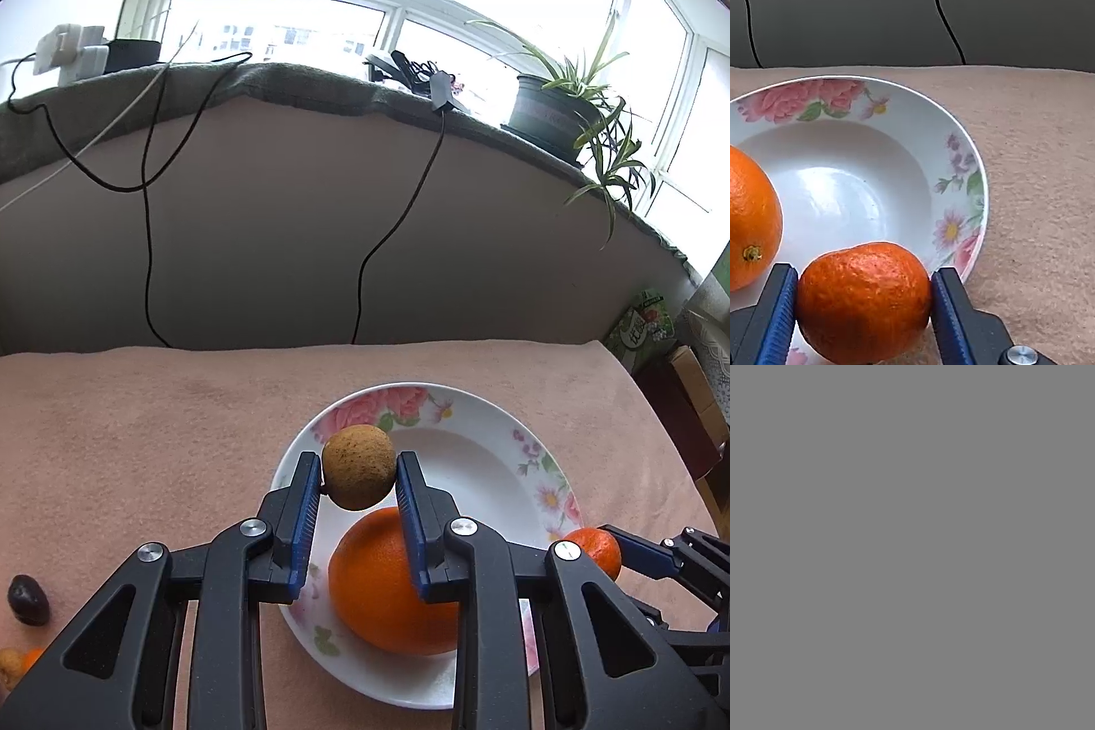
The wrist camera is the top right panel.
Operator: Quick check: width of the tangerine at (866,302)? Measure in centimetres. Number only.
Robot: 3.8
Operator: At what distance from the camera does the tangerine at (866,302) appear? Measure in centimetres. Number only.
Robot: 10.1
